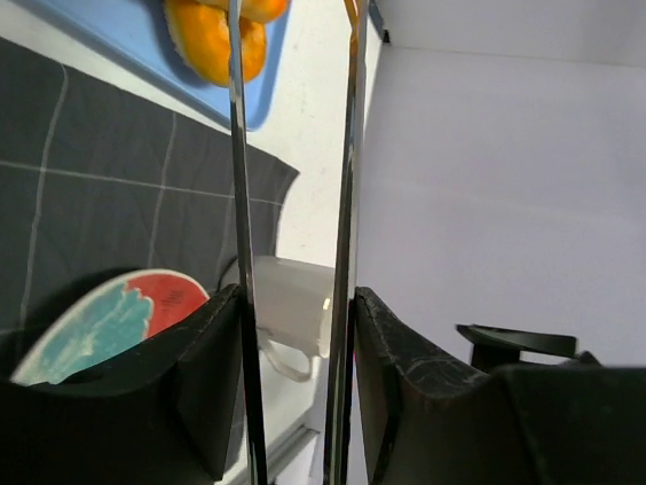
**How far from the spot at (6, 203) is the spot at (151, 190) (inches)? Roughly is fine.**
~4 in

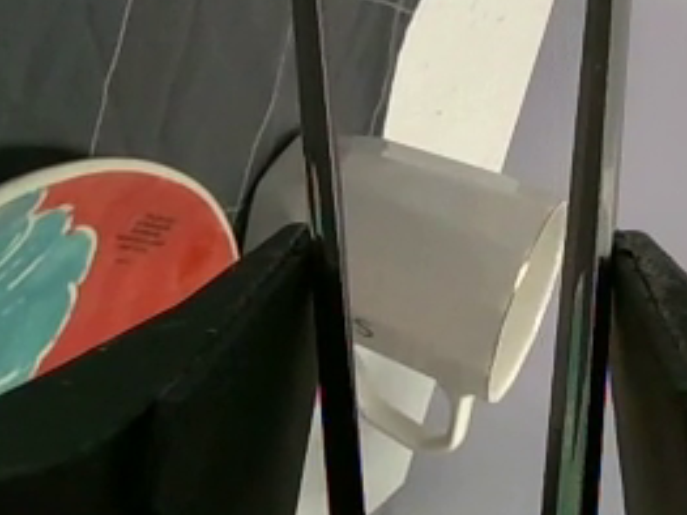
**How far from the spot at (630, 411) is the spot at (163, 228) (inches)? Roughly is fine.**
~9 in

